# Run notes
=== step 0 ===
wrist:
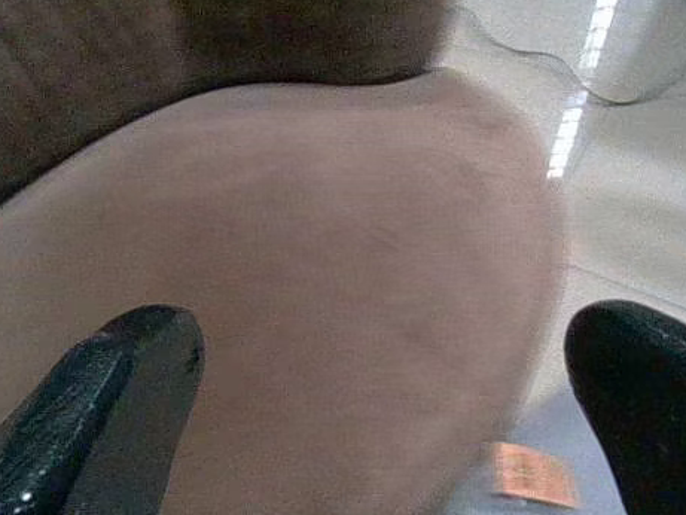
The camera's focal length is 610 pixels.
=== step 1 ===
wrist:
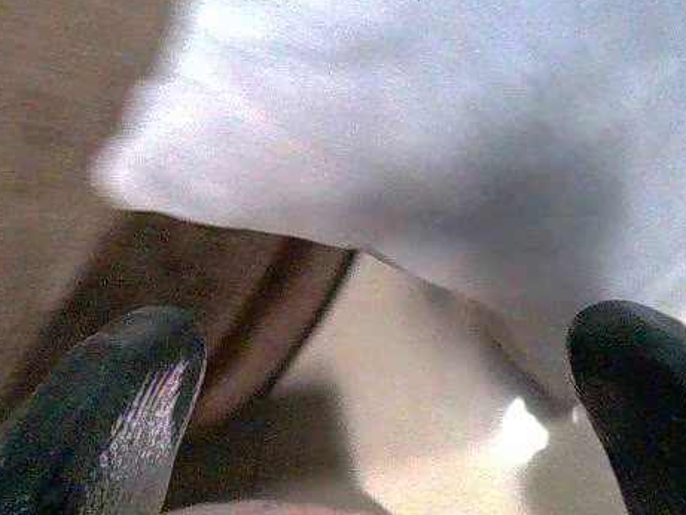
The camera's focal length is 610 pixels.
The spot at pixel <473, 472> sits 19.0 in from the camera.
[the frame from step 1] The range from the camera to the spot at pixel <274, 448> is 21.3 in.
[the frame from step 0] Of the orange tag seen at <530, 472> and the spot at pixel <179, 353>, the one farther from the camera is the orange tag seen at <530, 472>.
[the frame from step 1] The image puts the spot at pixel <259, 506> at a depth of 16.9 in.
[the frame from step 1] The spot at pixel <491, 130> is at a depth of 6.0 in.
